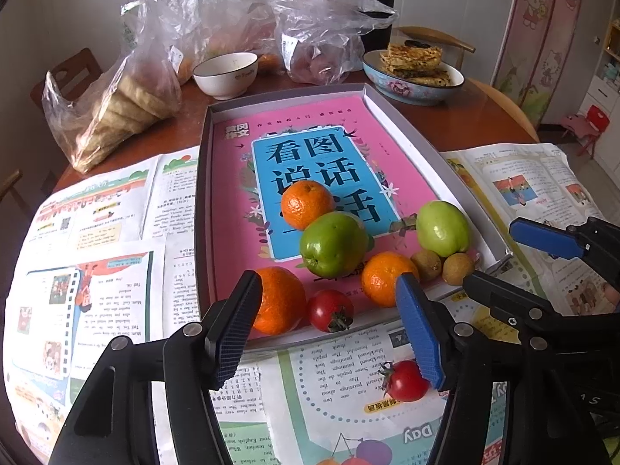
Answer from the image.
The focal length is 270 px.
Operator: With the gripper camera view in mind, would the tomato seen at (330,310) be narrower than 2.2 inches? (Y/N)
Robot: Y
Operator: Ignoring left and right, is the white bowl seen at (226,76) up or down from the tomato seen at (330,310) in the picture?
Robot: up
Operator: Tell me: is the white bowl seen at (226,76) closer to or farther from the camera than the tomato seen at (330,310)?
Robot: farther
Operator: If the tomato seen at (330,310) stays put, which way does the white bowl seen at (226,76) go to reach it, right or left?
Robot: right
